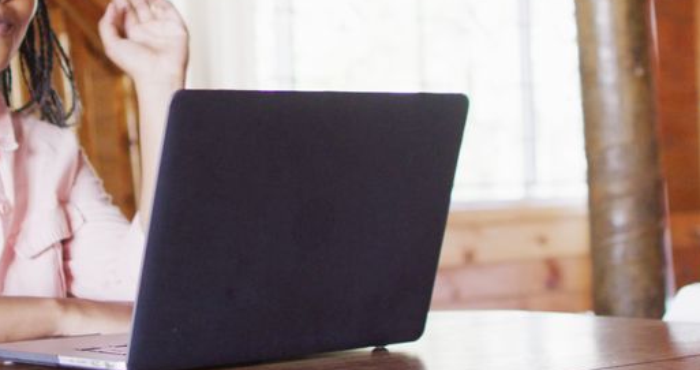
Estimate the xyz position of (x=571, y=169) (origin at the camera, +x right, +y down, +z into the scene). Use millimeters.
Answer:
(973, -68, 6326)

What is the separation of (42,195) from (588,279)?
15.4ft

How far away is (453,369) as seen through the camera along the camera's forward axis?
1161 millimetres

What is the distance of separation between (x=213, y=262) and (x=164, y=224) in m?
0.07

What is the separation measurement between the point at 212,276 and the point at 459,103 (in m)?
0.30

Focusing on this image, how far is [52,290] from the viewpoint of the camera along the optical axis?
180 cm

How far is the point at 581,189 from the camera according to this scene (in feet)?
20.7

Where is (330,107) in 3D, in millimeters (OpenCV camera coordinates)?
(-16, -66, 1192)

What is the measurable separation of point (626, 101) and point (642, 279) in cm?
46

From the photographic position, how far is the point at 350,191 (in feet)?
4.06

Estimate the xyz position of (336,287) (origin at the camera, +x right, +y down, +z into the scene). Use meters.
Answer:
(-0.01, 0.09, 1.28)

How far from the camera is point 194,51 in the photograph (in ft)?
15.6

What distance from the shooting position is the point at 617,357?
119cm

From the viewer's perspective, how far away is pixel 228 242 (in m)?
1.16

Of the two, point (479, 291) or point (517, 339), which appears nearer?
point (517, 339)

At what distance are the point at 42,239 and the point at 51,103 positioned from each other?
0.88 feet

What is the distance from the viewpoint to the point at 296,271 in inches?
48.6

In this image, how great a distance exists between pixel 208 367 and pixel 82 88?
2418 mm

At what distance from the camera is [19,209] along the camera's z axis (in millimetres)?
1802

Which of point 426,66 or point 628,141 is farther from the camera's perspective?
point 426,66

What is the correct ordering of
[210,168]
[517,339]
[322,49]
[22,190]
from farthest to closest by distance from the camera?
[322,49] → [22,190] → [517,339] → [210,168]

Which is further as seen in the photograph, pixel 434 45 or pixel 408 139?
pixel 434 45

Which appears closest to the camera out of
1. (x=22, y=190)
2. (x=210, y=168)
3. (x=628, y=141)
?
(x=210, y=168)
